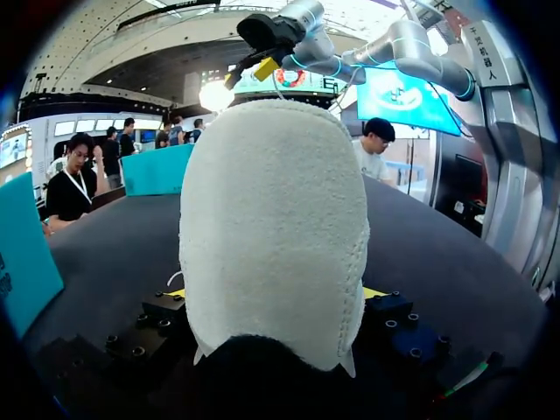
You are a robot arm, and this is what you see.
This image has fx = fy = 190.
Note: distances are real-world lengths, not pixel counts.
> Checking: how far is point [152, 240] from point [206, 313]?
23.9 cm.
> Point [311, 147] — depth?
4.4 cm.
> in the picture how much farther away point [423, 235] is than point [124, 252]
4.7 cm.
